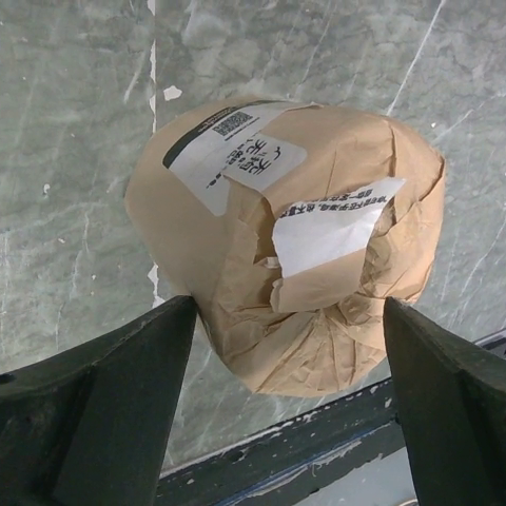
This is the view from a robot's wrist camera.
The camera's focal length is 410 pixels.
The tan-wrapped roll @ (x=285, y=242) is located 39 mm from the end effector's fingertips.
